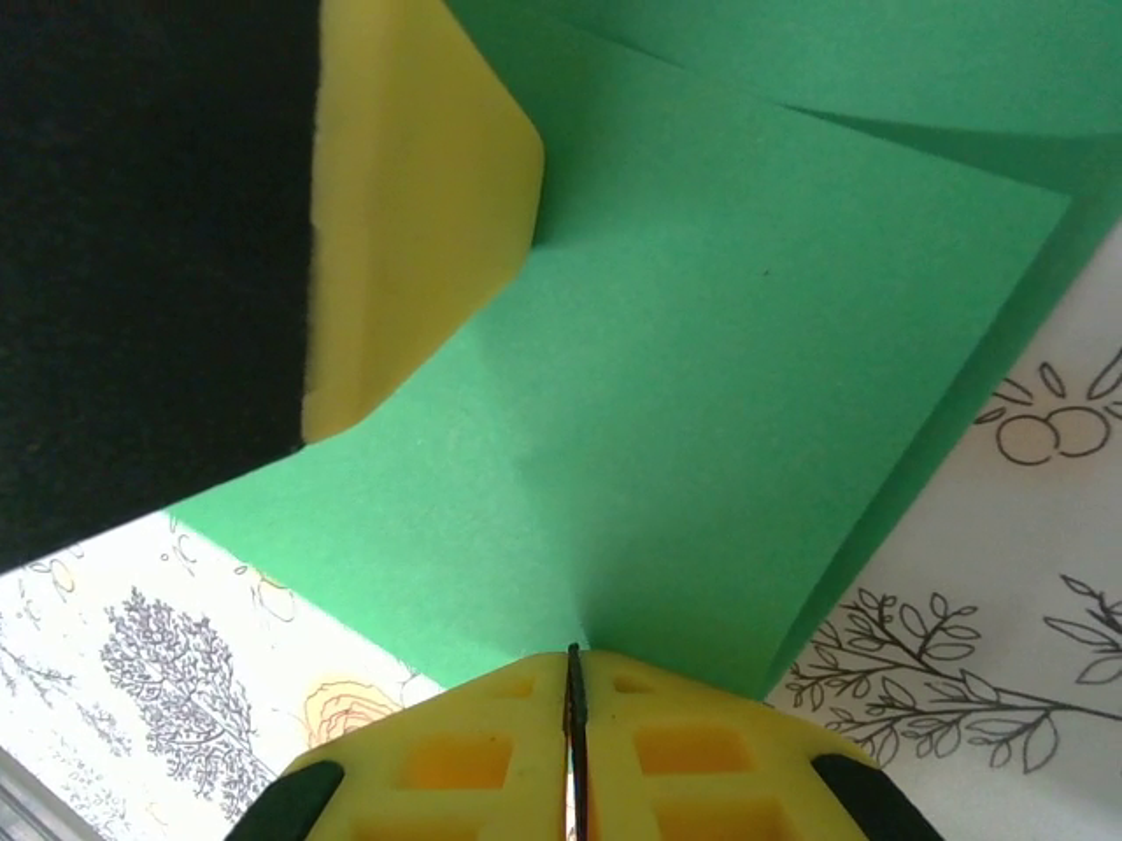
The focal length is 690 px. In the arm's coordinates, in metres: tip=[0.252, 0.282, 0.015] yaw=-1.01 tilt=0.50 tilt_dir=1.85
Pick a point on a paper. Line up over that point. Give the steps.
Paper: pixel (703, 403)
Spot straight below the gripper: (590, 659)
Error right in the image: about 0.014 m
Error up in the image: about 0.040 m
Image right, in the arm's axes = (cos(yaw), sin(yaw)) = (cos(-1.01), sin(-1.01)) = (0.532, -0.847)
Image up, in the arm's axes = (-sin(yaw), cos(yaw)) = (0.847, 0.532)
Move = error right * image right + error up * image up = 0.014 * (0.532, -0.847) + 0.040 * (0.847, 0.532) = (0.041, 0.009) m
New position = tip + move = (0.252, 0.282) + (0.041, 0.009) = (0.293, 0.291) m
Distance to move = sqrt(0.041^2 + 0.009^2) = 0.042 m
Lined up to begin with (within 0.02 m)? 0.042 >= 0.02, so no
